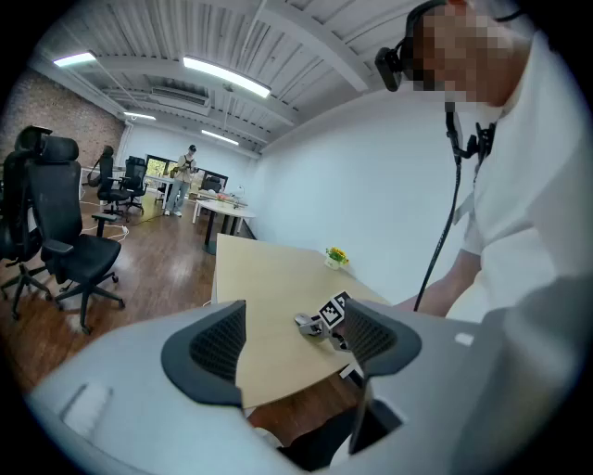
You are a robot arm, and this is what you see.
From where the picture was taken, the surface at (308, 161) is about 2.07 meters away.
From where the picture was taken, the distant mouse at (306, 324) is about 0.41 meters away.
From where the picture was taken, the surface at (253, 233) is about 3.69 meters away.
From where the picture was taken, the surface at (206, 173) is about 5.10 meters away.
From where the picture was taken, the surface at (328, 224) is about 1.48 meters away.
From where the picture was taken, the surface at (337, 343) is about 0.32 meters away.
